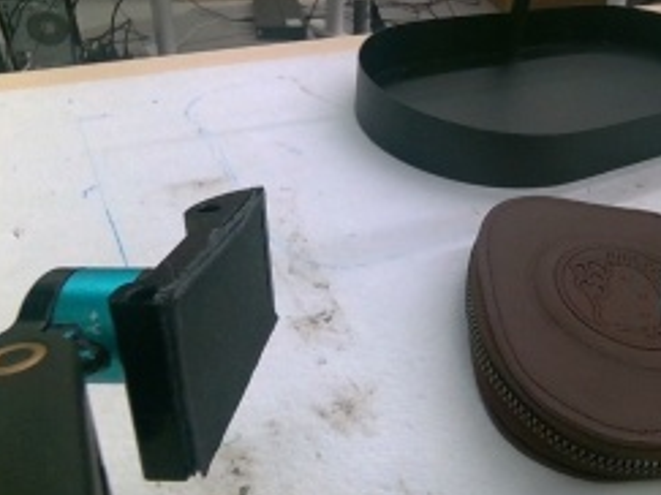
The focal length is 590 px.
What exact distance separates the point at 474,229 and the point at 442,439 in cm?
10.5

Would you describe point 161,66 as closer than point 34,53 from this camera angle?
Yes

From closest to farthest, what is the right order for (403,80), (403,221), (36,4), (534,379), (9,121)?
(534,379) → (403,221) → (9,121) → (403,80) → (36,4)

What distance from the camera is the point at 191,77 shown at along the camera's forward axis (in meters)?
0.365

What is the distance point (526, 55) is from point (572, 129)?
4.14 inches

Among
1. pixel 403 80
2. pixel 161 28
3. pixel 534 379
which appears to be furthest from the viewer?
pixel 161 28

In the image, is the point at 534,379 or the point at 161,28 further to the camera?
the point at 161,28

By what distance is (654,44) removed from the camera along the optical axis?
424mm

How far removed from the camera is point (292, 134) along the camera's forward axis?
314mm

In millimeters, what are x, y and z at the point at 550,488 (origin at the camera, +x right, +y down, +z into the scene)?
(62, 68, 161)

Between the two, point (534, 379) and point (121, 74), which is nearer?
point (534, 379)

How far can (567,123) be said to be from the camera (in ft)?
1.093

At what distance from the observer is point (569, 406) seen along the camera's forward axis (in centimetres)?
15.1

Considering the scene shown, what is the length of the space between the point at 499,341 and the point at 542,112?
0.220 meters

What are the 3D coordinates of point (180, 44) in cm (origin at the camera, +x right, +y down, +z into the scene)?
(-49.9, -68.9, 206.2)

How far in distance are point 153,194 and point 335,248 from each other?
8.7cm

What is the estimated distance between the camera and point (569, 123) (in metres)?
0.333

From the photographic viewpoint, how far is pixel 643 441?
14.4cm

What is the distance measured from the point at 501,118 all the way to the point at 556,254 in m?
0.163

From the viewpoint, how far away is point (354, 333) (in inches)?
8.14

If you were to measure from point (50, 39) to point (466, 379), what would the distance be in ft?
5.018

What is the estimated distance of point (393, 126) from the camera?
11.40 inches

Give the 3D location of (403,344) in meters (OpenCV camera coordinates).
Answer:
(0.026, 0.033, 0.203)
